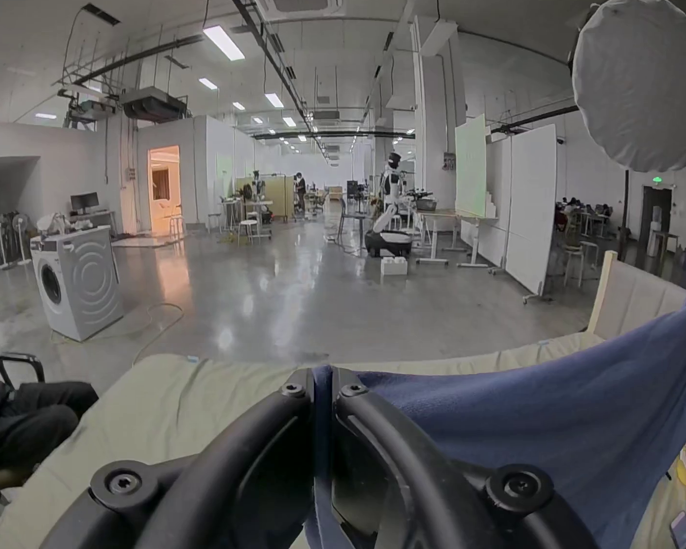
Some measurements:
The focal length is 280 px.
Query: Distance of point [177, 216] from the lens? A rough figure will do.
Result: Around 6.00 metres
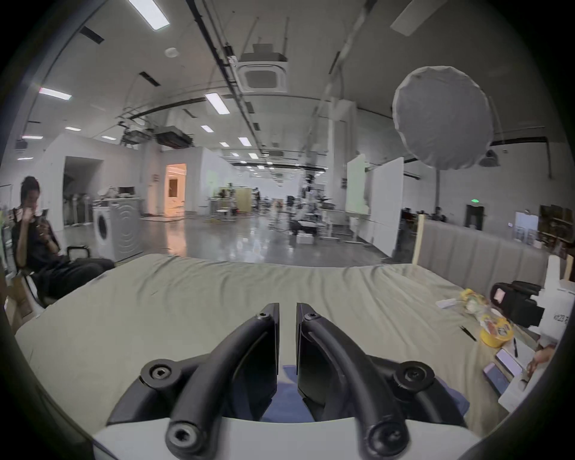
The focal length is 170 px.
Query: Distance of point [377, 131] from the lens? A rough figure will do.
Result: Around 6.11 metres
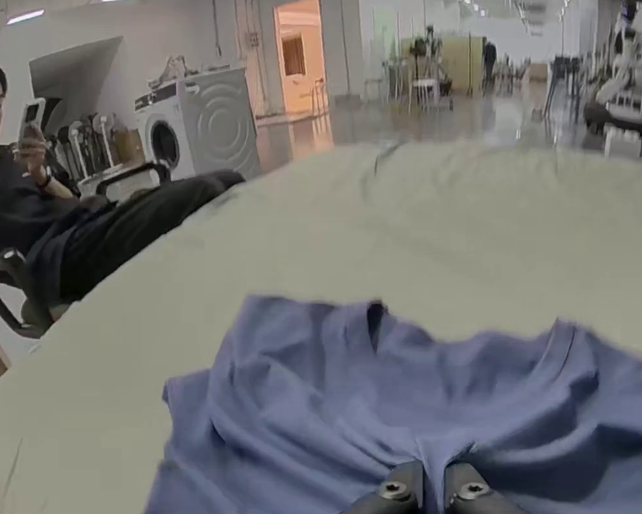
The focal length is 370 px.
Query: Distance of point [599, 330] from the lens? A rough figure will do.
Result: Around 0.26 metres
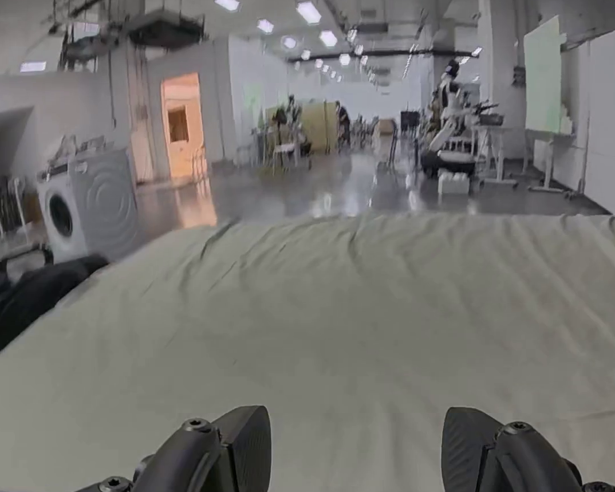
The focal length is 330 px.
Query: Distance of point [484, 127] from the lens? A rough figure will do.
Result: Around 3.53 metres
